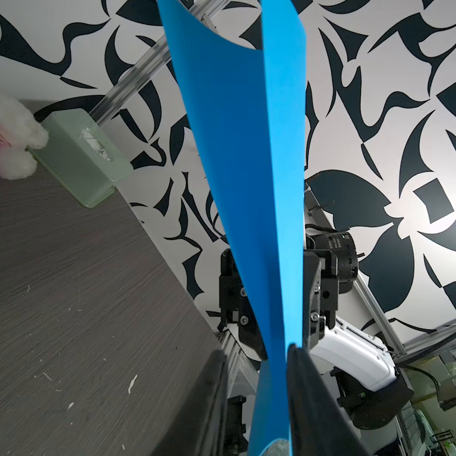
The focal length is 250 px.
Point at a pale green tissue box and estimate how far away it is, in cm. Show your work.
Location: (82, 157)
Opposite edges: (56, 178), (102, 132)
Size in pixels = √((102 − 56)² + (178 − 132)²) = 65 px
Physical size ≈ 15.2 cm
Depth = focal length × physical size / size in pixels = 250 × 15.2 / 65 = 58.5 cm
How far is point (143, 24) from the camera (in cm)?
59.8
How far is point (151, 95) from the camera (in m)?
0.737
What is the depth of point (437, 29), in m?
0.584
